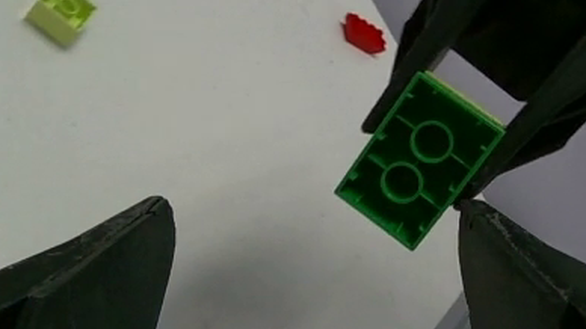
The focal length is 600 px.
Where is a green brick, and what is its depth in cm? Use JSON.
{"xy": [434, 138], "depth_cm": 18.1}
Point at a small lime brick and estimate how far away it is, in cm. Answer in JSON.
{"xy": [62, 14], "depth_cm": 39.7}
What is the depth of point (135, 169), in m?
0.408
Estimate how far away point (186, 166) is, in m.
0.445
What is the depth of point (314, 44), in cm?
66.9
